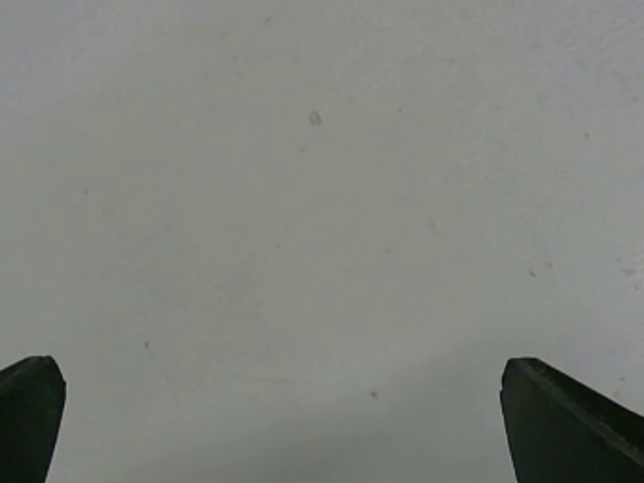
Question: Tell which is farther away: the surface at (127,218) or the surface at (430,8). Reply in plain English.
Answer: The surface at (127,218) is farther.

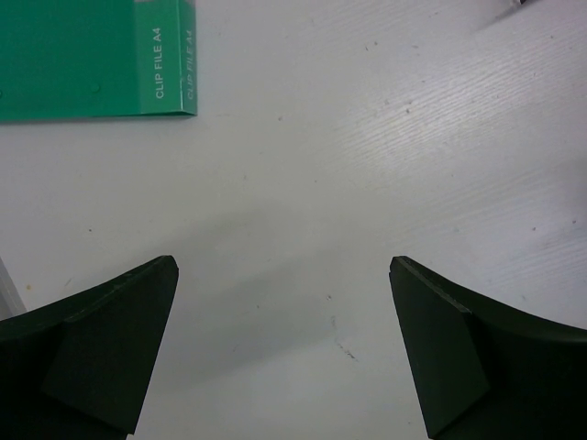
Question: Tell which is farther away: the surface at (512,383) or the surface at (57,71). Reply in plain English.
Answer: The surface at (57,71) is farther.

